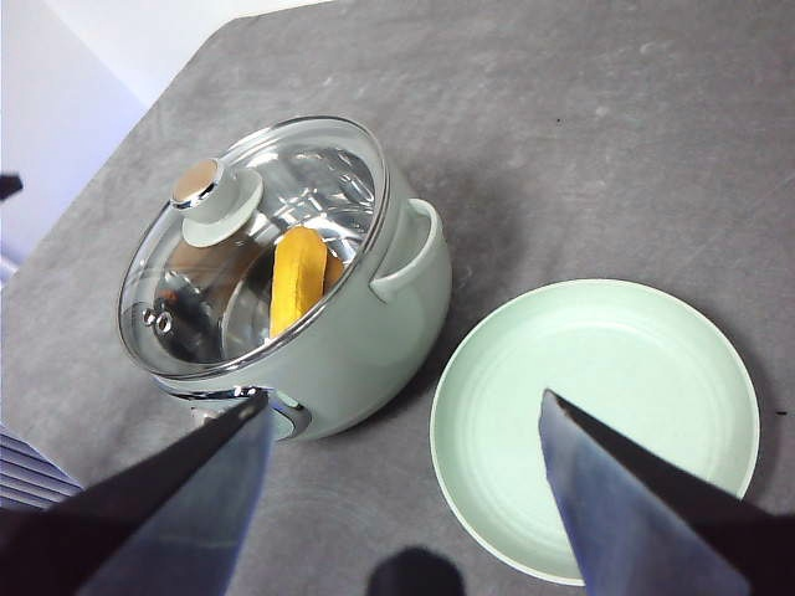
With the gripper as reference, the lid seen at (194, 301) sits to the left.
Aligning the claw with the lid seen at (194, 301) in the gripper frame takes 0.174 m to the left and 0.098 m down.
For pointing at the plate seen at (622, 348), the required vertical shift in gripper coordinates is down.
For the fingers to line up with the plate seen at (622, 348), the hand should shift 0.147 m to the right.
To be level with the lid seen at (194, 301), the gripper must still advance 0.314 m.
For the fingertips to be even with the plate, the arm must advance 0.228 m.
